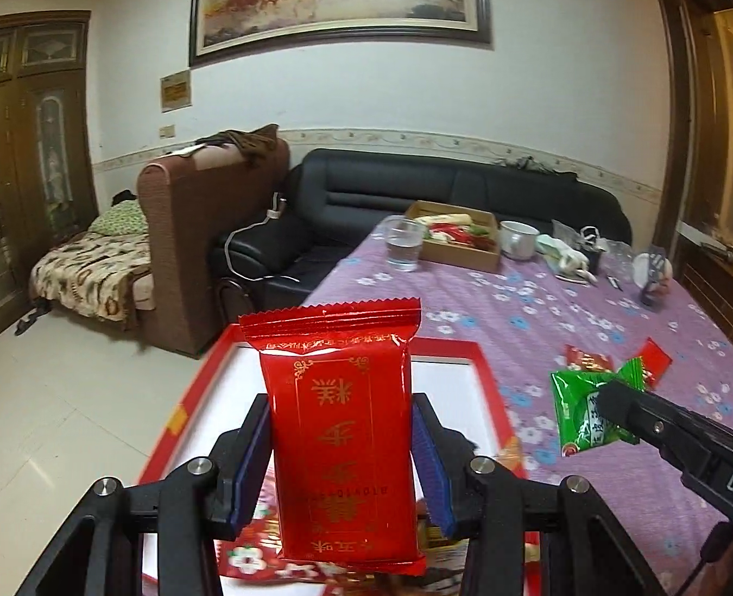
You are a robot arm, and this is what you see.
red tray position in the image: (x=487, y=377)
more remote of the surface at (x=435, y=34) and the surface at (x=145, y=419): The surface at (x=435, y=34).
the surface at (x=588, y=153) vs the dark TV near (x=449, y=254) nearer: Not in view.
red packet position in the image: (x=338, y=437)
